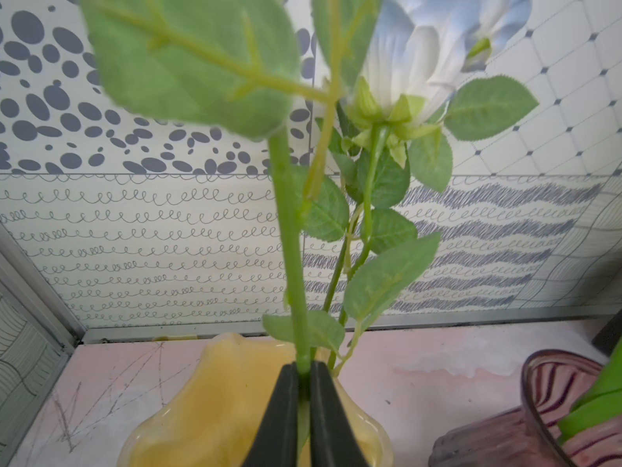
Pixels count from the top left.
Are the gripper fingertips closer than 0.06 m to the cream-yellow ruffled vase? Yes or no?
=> No.
